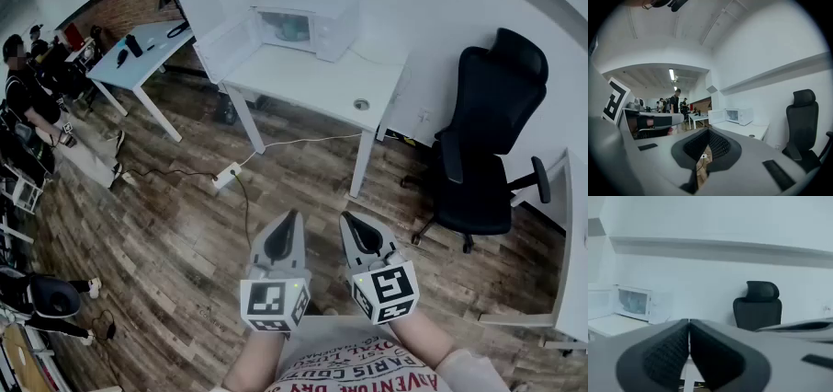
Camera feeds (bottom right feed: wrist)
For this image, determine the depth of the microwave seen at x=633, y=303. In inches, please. 36.9 in
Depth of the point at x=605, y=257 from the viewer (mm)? 975 mm
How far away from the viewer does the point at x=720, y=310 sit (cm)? 122.1 cm
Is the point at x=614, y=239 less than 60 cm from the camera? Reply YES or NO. NO
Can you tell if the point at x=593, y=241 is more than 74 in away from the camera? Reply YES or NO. NO
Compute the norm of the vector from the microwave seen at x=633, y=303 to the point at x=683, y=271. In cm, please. 53.1 cm
